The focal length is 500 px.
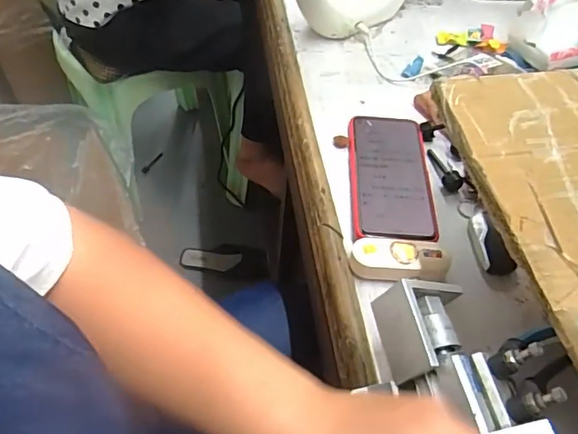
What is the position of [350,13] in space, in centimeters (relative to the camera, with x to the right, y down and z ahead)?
(7.5, -24.7, 60.6)

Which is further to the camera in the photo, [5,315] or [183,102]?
[183,102]

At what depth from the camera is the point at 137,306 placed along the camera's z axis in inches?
12.17

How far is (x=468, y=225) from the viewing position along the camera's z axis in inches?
18.84

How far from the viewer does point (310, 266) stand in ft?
1.74

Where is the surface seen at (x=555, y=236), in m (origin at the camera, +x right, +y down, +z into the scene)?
(0.169, 0.012, 0.312)

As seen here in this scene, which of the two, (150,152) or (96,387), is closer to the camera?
(96,387)

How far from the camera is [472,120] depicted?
0.37 m

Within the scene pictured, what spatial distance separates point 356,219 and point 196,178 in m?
1.00

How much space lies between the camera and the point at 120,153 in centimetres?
94.4

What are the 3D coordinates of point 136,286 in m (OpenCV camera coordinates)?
(-0.096, 0.044, 0.319)

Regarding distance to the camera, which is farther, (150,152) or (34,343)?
(150,152)

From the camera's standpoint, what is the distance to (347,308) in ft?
1.37

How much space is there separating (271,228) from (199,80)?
1.340ft

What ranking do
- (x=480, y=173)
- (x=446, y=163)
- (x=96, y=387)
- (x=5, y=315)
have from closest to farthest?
(x=5, y=315), (x=96, y=387), (x=480, y=173), (x=446, y=163)

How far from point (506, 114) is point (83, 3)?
764 mm

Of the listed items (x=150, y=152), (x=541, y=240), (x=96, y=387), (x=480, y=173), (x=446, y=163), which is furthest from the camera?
(x=150, y=152)

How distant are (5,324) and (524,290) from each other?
0.40 meters

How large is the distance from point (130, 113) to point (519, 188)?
0.90 m

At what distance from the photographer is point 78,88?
1041 millimetres

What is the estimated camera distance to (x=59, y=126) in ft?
2.89

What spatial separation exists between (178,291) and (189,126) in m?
1.22

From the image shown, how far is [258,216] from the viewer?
129.0 centimetres
